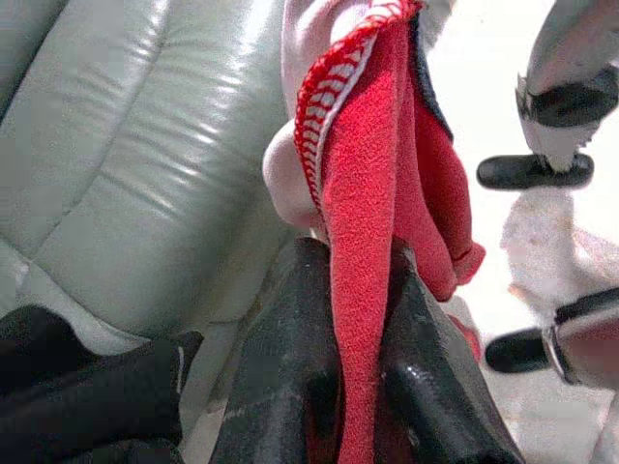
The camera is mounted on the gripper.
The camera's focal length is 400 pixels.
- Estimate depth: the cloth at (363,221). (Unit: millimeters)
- About 60 mm.
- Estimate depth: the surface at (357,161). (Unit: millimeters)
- About 61 mm.
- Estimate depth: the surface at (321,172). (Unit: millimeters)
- About 66 mm.
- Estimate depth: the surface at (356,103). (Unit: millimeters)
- About 60 mm.
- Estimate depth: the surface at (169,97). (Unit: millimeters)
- About 503 mm.
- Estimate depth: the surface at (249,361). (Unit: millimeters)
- About 59 mm.
